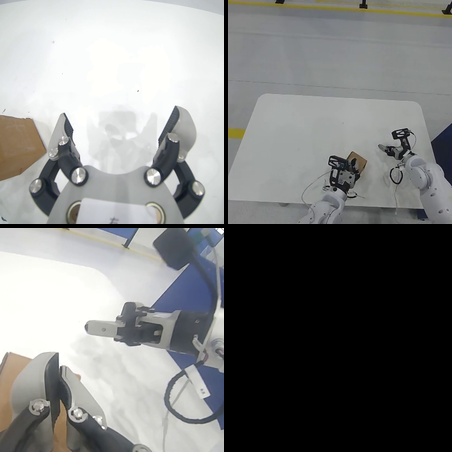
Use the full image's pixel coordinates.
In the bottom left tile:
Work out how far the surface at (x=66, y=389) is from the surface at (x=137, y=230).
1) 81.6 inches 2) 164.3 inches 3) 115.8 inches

2

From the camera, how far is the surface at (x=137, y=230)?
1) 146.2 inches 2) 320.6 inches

1

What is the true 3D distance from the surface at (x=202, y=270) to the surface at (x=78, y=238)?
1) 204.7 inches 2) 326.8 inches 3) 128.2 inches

3

